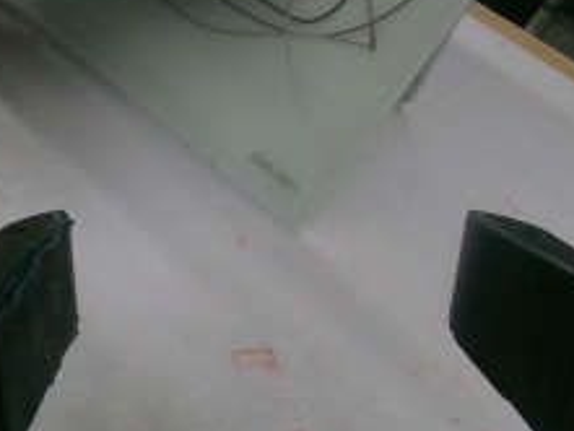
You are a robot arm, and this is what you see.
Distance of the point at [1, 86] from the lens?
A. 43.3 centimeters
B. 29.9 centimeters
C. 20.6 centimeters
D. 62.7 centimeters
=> C.
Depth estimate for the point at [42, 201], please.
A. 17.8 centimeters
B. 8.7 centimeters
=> A.
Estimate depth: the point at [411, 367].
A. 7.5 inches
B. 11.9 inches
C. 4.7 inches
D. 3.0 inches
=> A.
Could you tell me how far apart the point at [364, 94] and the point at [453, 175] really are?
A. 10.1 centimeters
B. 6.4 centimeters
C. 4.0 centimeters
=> A.
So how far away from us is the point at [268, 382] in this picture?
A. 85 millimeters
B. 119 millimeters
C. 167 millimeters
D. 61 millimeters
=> C.
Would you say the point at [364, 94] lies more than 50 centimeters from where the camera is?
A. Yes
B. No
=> B.
